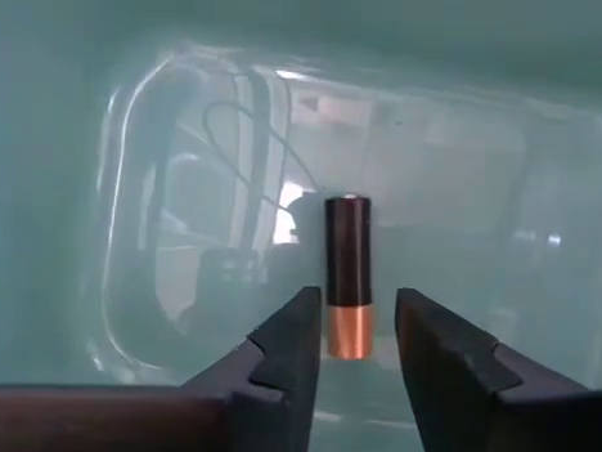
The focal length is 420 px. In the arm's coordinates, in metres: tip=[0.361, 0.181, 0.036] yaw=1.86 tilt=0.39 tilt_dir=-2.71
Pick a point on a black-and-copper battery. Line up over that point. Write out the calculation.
Black-and-copper battery: at (347, 263)
Going straight down, the gripper lands at: (361, 304)
Offset right in the picture: about -0.004 m
Offset up in the picture: about 0.012 m
Picture right, in the arm's axes = (cos(yaw), sin(yaw)) = (cos(1.86), sin(1.86)) = (-0.285, 0.958)
Picture up, in the arm's axes = (-sin(yaw), cos(yaw)) = (-0.958, -0.285)
Move = offset right * picture right + offset up * picture up = -0.004 * (-0.285, 0.958) + 0.012 * (-0.958, -0.285) = (-0.010, -0.007) m
New position = tip + move = (0.361, 0.181) + (-0.010, -0.007) = (0.351, 0.174) m
Distance to move = sqrt((-0.010)^2 + (-0.007)^2) = 0.012 m
Lined up already (within 0.02 m)? 0.012 < 0.02, so yes
